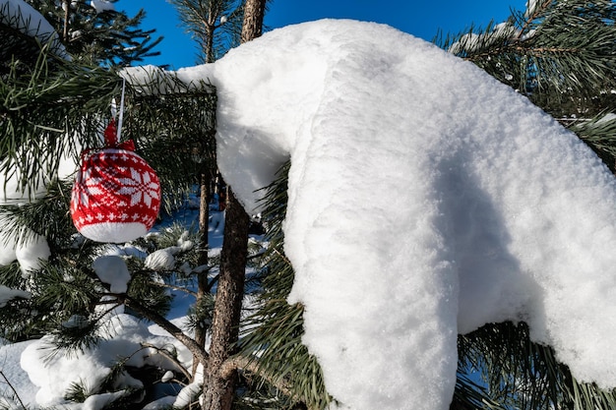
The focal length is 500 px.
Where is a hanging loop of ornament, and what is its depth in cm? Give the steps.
Position in the image: (117, 129)
Opposite edges: (116, 147), (122, 79)
Span in the image = √((122 − 116)² + (147 − 79)²) = 68 px
True span ≈ 5.8 cm
Distance = focal length × true span ÷ span in the image = 500 × 5.8 ÷ 68 = 42.6 cm
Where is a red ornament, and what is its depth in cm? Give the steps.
Position in the image: (114, 194)
Opposite edges: (112, 242), (114, 123)
Span in the image = √((114 − 112)² + (242 − 123)²) = 119 px
True span ≈ 9.8 cm
Distance = focal length × true span ÷ span in the image = 500 × 9.8 ÷ 119 = 41.2 cm
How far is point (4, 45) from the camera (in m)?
0.486
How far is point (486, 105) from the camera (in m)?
0.359
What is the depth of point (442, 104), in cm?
35.4
